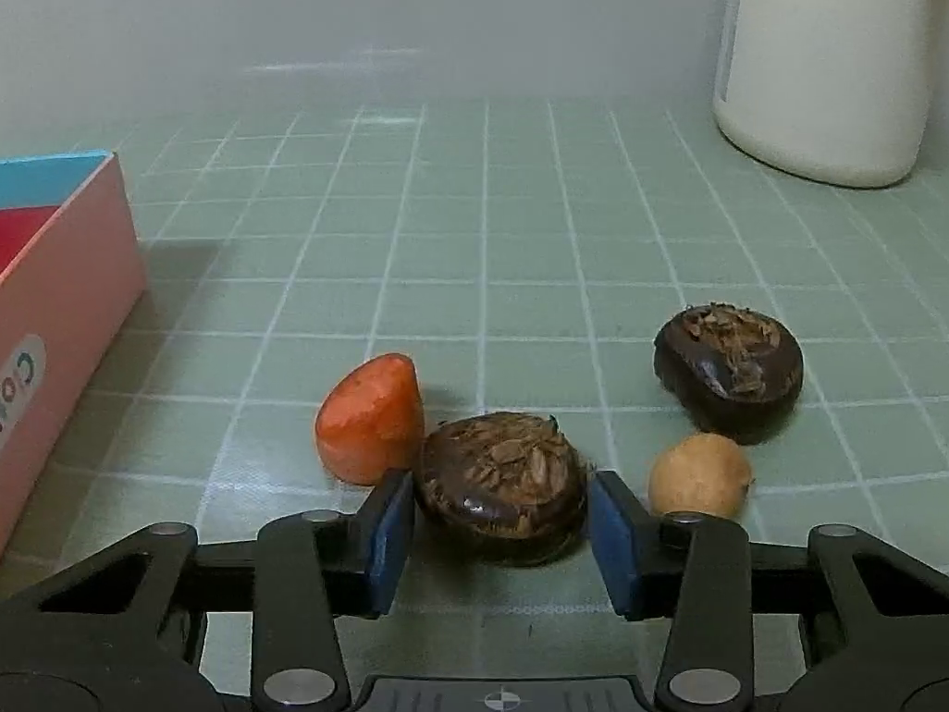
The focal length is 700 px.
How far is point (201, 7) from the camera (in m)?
0.418
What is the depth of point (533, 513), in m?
0.146
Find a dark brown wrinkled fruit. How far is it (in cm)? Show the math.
Pixel: (500, 481)
Edge pixels: (499, 560), (503, 411)
Size in the image = √((503 − 499)² + (560 − 411)²) = 149 px
Real size ≈ 3.5 cm
Depth = focal length × real size ÷ size in the image = 700 × 3.5 ÷ 149 = 16.4 cm
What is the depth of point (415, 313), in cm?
24.5
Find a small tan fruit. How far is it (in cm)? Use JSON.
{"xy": [706, 472], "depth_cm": 15.5}
